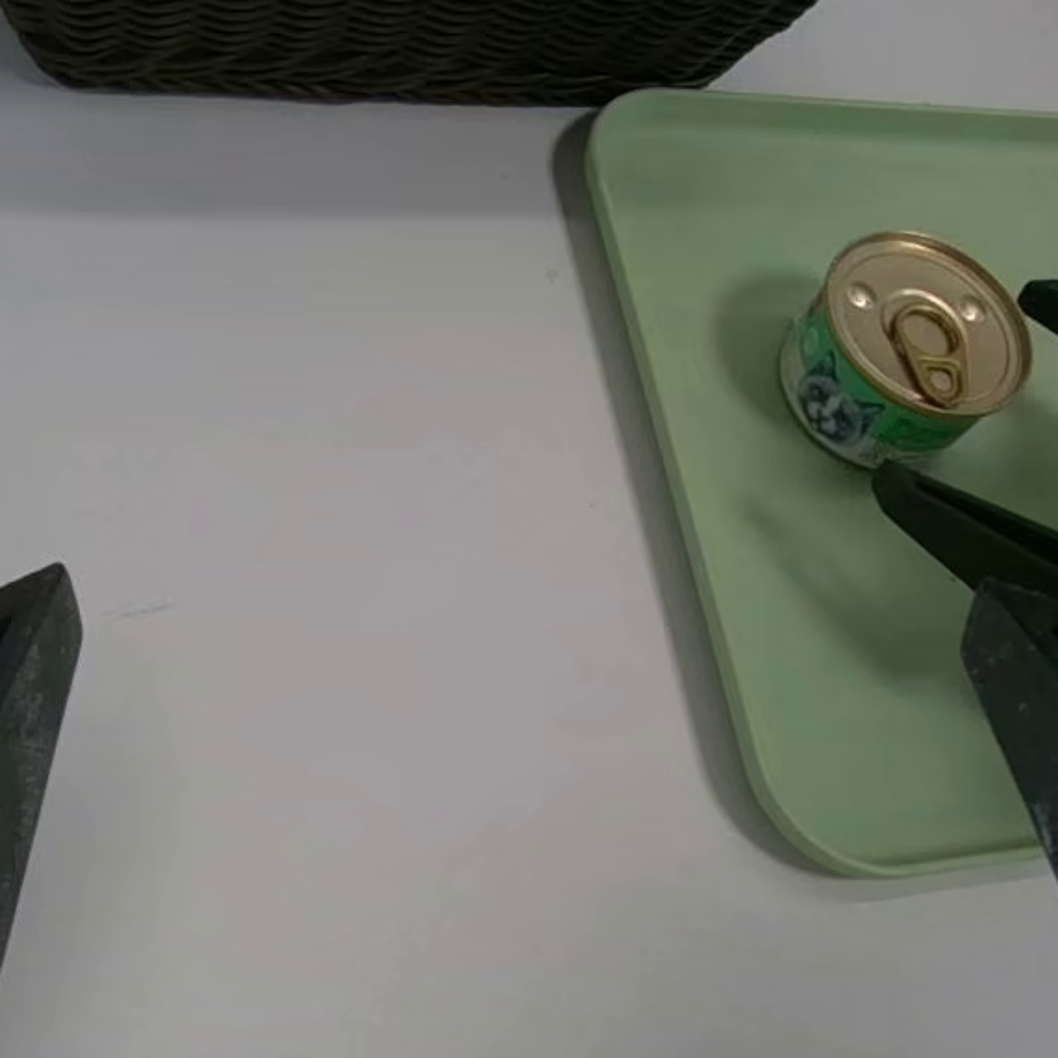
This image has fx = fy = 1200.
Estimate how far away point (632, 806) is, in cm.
30.6
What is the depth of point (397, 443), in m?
0.335
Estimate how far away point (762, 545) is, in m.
0.346
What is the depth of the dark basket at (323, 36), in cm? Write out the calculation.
Real span ≈ 22.9 cm
Edge pixels: (21, 38), (764, 38)
Span in pixels = 764 − 21 = 743 px
Depth = focal length × real span / span in pixels = 1200 × 22.9 / 743 = 37.0 cm
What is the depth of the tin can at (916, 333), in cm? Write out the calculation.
Real span ≈ 7.4 cm
Edge pixels: (812, 438), (981, 269)
Span in pixels = √((981 − 812)² + (438 − 269)²) = 239 px
Depth = focal length × real span / span in pixels = 1200 × 7.4 / 239 = 37.2 cm
